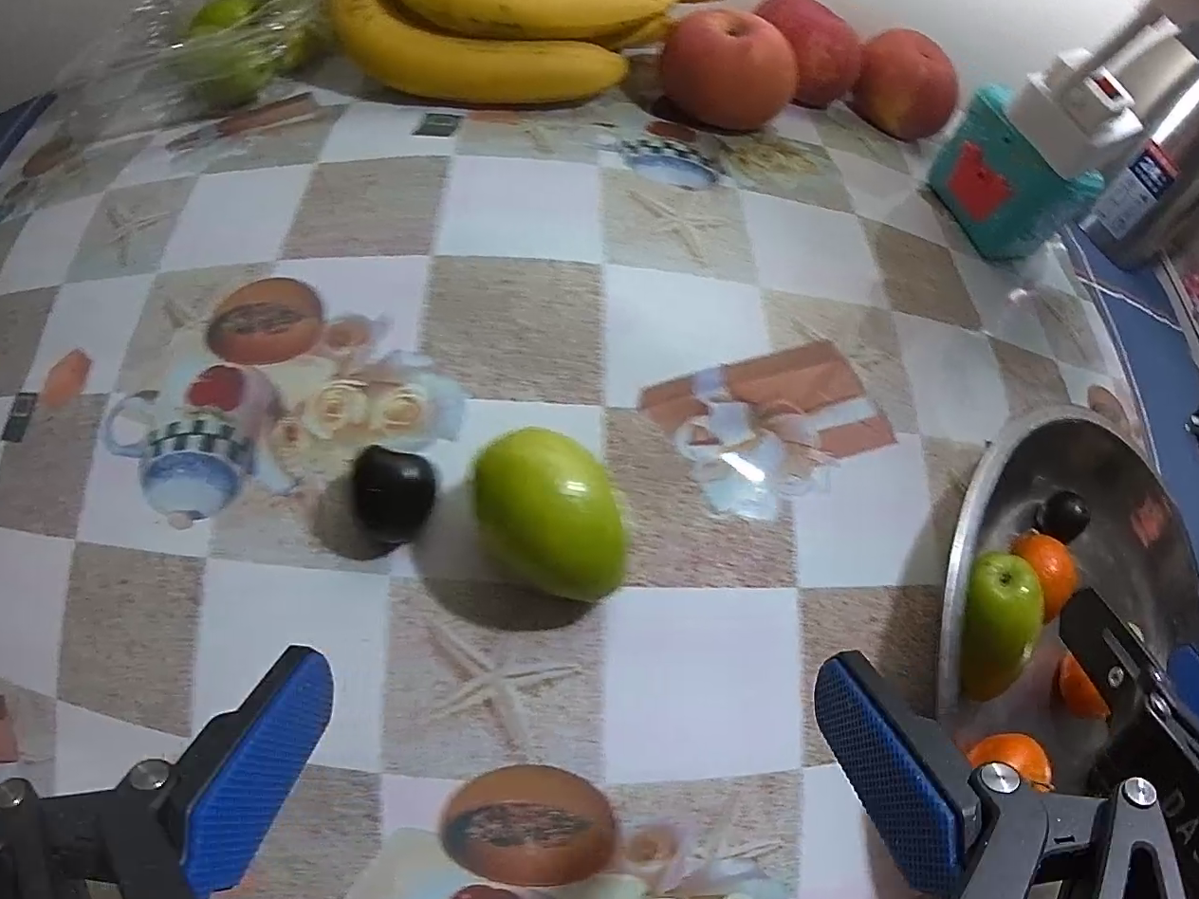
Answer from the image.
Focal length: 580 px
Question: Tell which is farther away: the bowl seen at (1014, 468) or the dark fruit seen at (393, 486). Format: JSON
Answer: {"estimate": "bowl"}

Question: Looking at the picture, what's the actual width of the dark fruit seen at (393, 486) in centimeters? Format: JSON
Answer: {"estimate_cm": 2.5}

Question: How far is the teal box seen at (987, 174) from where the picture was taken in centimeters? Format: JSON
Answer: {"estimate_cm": 23.0}

